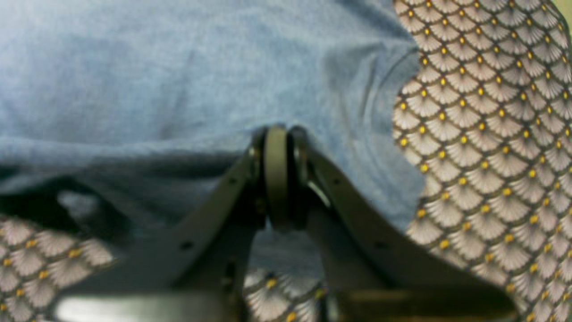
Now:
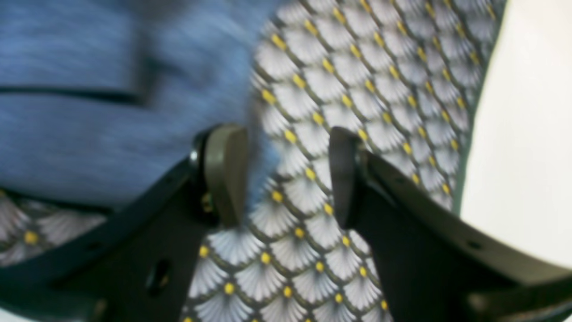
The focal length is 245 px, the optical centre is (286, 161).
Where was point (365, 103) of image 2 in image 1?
[481, 141]
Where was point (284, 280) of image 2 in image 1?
hidden
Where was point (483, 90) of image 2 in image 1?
out of view
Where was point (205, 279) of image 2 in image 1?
hidden
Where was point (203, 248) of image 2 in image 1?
hidden
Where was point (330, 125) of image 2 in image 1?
[454, 159]
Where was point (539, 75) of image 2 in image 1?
out of view
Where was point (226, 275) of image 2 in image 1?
hidden
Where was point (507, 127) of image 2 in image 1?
out of view
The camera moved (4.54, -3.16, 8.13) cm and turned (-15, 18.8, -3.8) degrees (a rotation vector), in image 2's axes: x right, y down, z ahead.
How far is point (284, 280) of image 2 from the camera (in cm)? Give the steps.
Same point in image 1: hidden, so can't triangulate
Depth by eye ≈ 15.4 cm
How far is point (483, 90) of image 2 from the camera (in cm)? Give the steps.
Same point in image 1: out of view, so can't triangulate
Depth by eye ≈ 23.7 cm
